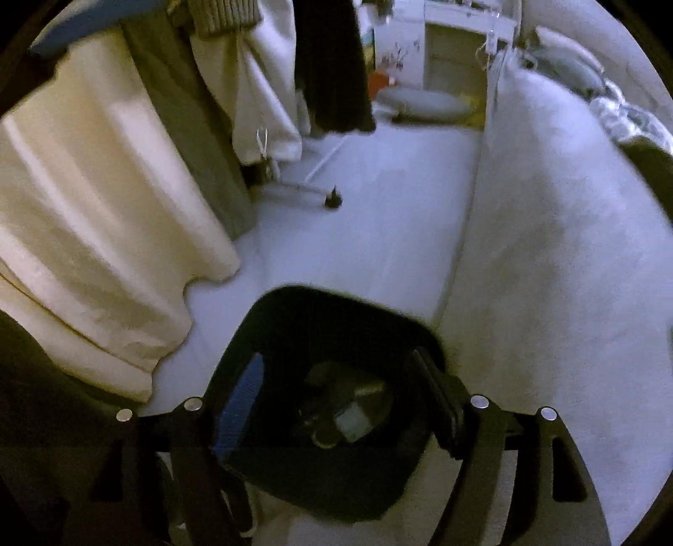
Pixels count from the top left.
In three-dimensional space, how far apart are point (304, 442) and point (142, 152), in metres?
About 0.597 m.

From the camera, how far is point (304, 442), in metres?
About 0.414 m.

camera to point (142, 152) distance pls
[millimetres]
About 305 mm.

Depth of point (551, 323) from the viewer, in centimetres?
About 11.8 cm.

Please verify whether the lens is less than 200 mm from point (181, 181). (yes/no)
No.

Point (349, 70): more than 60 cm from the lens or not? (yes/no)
No.

